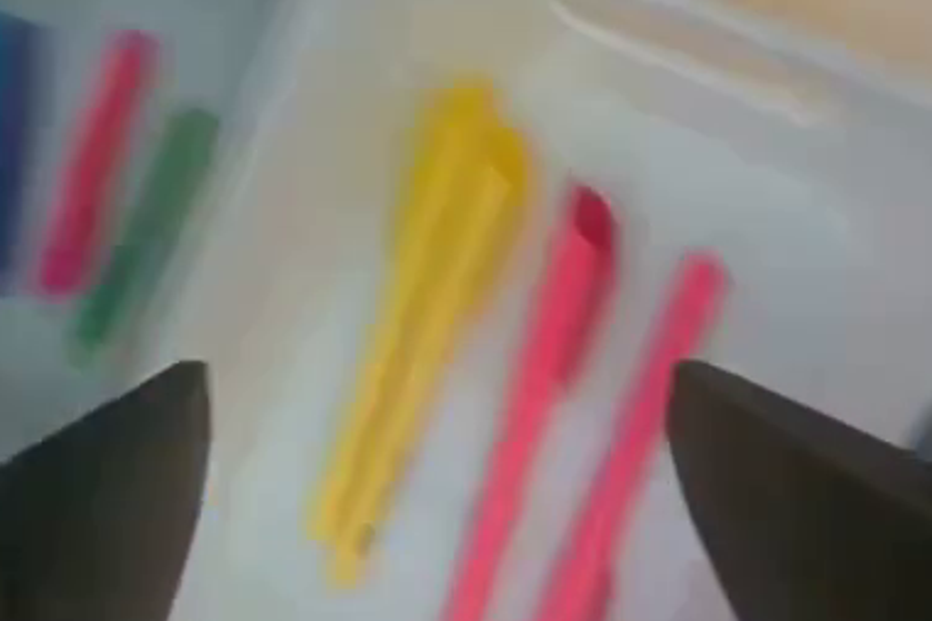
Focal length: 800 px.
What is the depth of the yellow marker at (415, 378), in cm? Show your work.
Actual span ≈ 13.9 cm
Opposite edges: (331, 580), (516, 136)
Apparent span = √((516 - 331)² + (580 - 136)²) = 481 px
Distance = focal length × actual span / apparent span = 800 × 13.9 / 481 = 23.1 cm
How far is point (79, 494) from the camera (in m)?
0.068
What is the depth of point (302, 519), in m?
0.238
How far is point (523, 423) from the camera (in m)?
0.218
